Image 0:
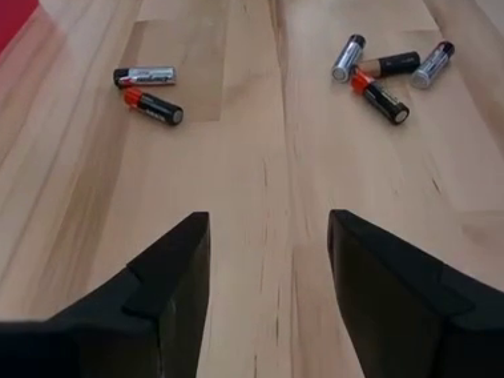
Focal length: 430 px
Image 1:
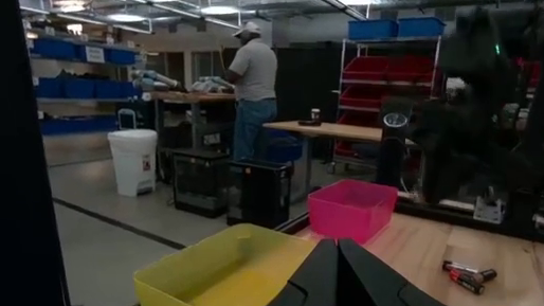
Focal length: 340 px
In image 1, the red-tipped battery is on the right.
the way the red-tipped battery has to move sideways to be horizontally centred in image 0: right.
